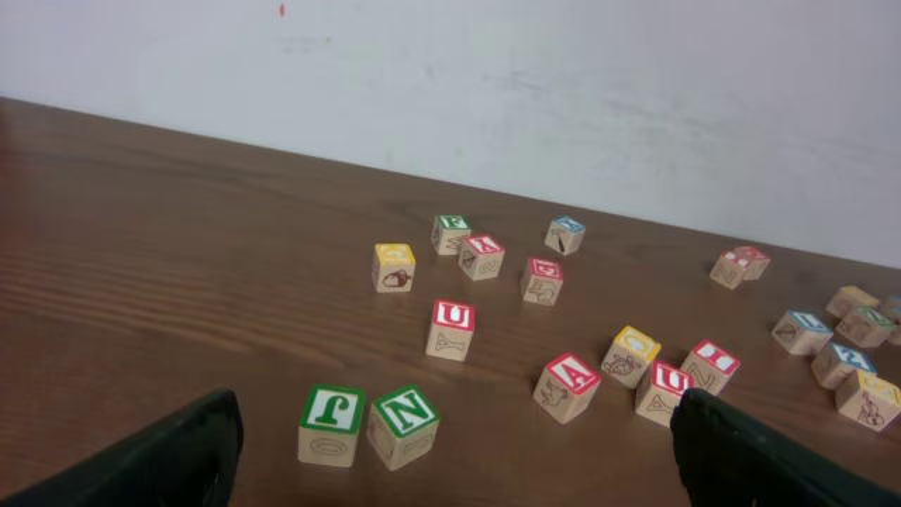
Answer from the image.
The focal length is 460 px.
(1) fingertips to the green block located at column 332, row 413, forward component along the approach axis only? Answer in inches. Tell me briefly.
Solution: The green block located at column 332, row 413: 4 in.
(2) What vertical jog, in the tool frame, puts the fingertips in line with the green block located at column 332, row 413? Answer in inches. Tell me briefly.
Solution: Move the gripper 4 in down.
